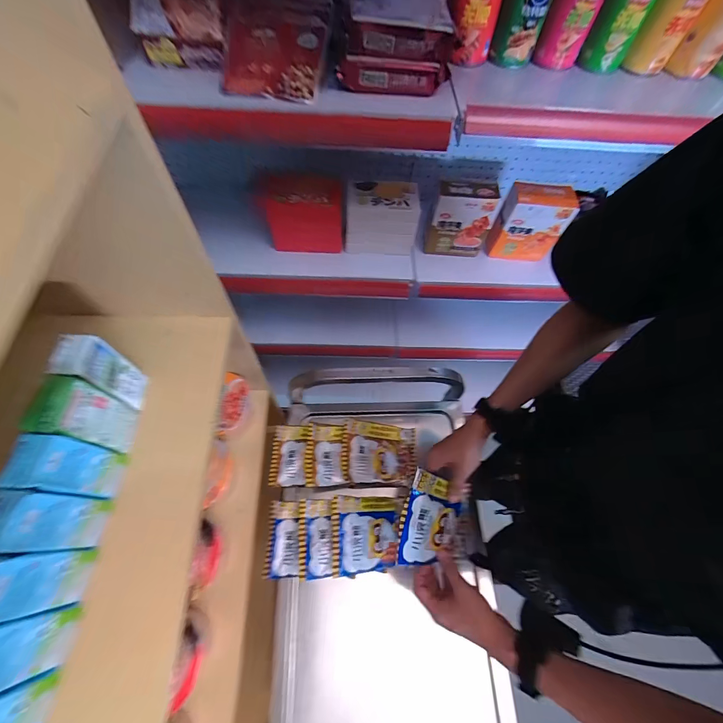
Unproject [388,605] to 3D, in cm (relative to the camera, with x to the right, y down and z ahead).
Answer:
(5.3, 48.2, 67.1)

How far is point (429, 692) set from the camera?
1.965ft

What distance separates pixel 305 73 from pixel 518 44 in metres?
0.307

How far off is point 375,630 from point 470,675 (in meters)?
0.188

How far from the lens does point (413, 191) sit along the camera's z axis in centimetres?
68.8

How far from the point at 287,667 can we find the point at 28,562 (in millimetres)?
481

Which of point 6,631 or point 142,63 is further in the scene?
point 142,63

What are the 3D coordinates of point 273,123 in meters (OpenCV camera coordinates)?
(-0.116, -0.313, 0.446)

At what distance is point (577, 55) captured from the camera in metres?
0.501

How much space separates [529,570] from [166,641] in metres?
0.578

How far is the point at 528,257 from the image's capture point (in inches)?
29.89

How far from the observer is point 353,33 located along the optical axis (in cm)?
40.6

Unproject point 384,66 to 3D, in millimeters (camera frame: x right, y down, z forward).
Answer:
(30, -376, 432)

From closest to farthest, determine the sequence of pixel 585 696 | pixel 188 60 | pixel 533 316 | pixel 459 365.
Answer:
1. pixel 585 696
2. pixel 188 60
3. pixel 533 316
4. pixel 459 365

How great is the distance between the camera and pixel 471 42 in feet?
1.589

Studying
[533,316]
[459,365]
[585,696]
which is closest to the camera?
[585,696]

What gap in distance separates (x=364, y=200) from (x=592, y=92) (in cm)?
39.3

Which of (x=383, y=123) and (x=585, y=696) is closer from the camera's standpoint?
(x=585, y=696)

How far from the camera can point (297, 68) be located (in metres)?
0.443

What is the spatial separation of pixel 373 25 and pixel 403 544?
656 mm

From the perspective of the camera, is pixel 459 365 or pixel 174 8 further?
pixel 459 365

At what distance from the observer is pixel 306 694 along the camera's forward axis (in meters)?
0.559

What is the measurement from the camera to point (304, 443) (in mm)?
720
